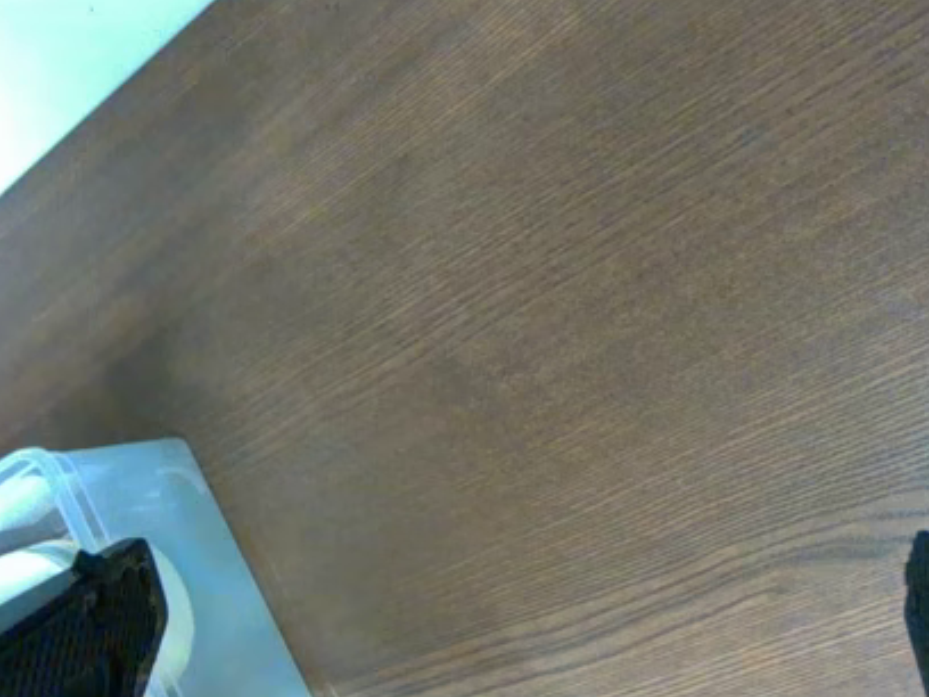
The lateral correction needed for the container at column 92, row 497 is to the left.
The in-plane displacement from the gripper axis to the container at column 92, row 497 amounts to 212 mm to the left and 165 mm down.
